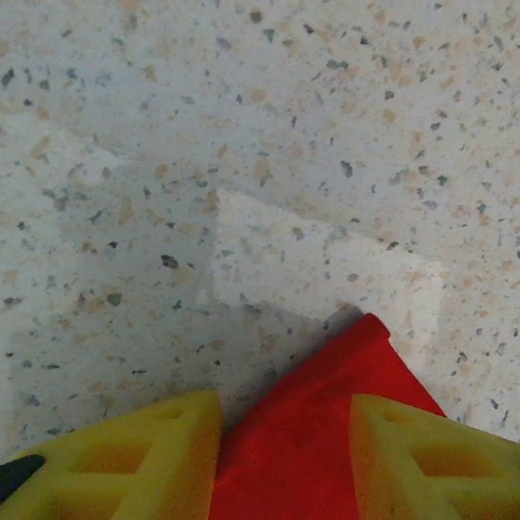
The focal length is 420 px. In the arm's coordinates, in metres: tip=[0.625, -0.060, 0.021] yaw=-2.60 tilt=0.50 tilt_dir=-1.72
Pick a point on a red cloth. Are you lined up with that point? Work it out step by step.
Red cloth: at (283, 466)
Spot straight below the gripper: (280, 411)
Error right in the picture ≈ 0.001 m
Error up in the picture ≈ -0.014 m
Picture right, in the arm's axes = (cos(yaw), sin(yaw)) = (cos(-2.60), sin(-2.60)) = (-0.857, -0.516)
Picture up, in the arm's axes = (-sin(yaw), cos(yaw)) = (0.516, -0.857)
Move = error right × picture right + error up × picture up = 0.001 × (-0.857, -0.516) + (-0.014) × (0.516, -0.857) = (-0.008, 0.011) m
New position = tip + move = (0.625, -0.060) + (-0.008, 0.011) = (0.617, -0.049) m
Distance to move = √((-0.008)² + 0.011²) = 0.014 m
Lined up (within 0.02 m)? 0.014 < 0.02, so yes
